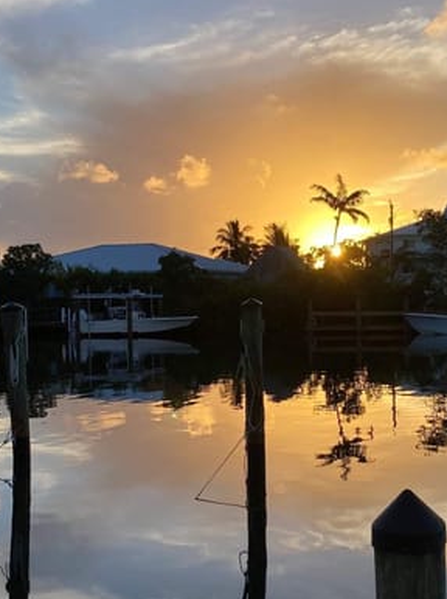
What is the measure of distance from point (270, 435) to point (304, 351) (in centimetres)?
2738

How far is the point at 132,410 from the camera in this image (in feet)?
77.3

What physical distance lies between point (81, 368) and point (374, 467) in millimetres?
26208

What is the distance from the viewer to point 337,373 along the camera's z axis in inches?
1319

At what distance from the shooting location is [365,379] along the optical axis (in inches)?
1205

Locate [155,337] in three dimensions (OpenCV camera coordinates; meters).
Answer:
(-4.82, 2.74, 66.58)

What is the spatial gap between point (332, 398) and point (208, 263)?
53.0 meters

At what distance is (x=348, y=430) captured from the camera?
1882cm

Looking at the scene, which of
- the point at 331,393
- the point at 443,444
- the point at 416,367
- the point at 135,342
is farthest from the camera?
the point at 135,342

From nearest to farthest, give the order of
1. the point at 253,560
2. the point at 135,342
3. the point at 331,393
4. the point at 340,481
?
the point at 253,560
the point at 340,481
the point at 331,393
the point at 135,342

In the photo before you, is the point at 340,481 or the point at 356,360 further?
the point at 356,360

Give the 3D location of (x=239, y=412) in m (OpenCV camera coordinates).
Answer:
(0.40, 2.78, 22.77)

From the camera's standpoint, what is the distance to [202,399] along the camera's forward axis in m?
25.8

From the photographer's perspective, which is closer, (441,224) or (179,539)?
(179,539)

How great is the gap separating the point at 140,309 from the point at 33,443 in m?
53.0

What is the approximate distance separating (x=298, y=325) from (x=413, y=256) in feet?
40.3

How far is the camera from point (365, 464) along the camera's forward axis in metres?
14.9

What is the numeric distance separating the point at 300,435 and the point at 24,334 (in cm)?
646

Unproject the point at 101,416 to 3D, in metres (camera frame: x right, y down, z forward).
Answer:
(-2.94, 2.83, 22.41)

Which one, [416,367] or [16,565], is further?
[416,367]

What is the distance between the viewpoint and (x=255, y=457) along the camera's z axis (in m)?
12.0

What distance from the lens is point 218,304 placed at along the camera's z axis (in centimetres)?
6291

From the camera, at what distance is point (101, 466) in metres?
15.6
